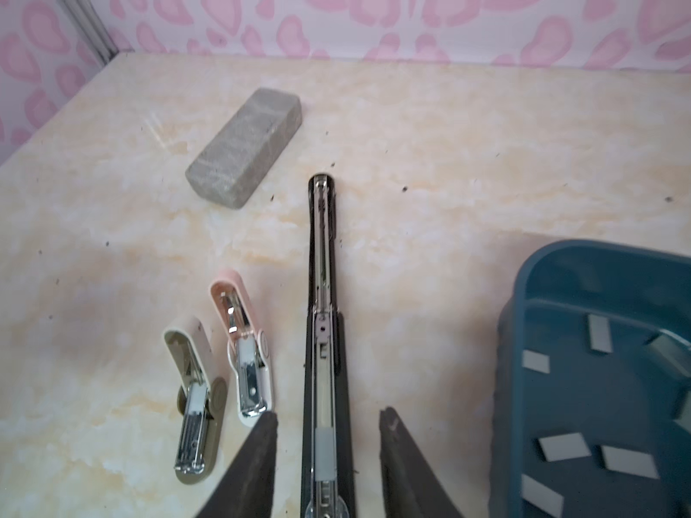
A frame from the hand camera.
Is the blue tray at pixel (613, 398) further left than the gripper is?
No.
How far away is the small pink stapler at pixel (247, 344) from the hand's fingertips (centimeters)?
Roughly 15.1 centimeters.
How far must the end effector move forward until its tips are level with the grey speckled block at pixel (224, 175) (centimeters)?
The grey speckled block at pixel (224, 175) is 25.3 centimeters ahead.
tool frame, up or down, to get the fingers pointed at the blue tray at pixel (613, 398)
For pointing at the blue tray at pixel (613, 398), the required vertical shift in the gripper frame is down.
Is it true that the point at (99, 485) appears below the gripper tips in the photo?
Yes.
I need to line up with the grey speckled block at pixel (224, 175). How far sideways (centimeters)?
For the grey speckled block at pixel (224, 175): 10.6 centimeters to the left.
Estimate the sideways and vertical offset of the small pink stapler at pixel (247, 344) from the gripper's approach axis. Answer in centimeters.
To center the small pink stapler at pixel (247, 344) on the tool axis, the gripper moves 6.1 centimeters to the left and 7.3 centimeters down.
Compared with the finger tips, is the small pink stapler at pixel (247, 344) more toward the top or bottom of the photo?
The small pink stapler at pixel (247, 344) is nearer the top of the photo than the finger tips.
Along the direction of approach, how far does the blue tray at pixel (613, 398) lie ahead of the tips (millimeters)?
Roughly 76 millimeters.
